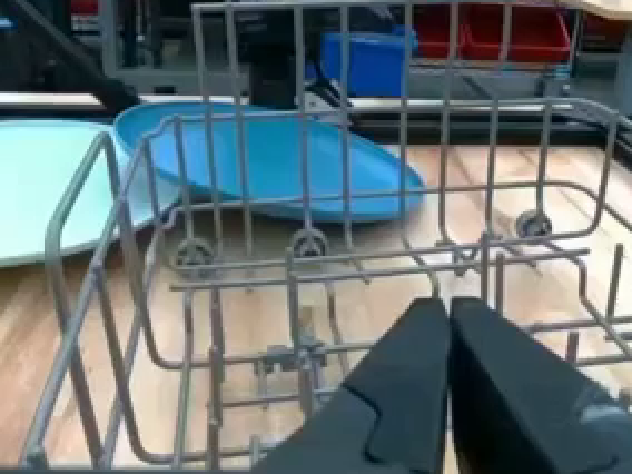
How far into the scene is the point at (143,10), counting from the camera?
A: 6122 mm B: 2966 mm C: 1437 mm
B: 2966 mm

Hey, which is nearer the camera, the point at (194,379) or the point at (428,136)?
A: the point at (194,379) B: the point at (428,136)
A: the point at (194,379)

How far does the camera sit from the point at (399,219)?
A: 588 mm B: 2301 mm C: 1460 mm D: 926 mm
A: 588 mm

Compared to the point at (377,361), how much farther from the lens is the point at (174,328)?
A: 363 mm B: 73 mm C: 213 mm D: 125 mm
A: 363 mm

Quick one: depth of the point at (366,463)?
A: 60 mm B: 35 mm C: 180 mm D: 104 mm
A: 60 mm

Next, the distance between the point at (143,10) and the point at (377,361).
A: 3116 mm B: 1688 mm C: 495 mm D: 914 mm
A: 3116 mm

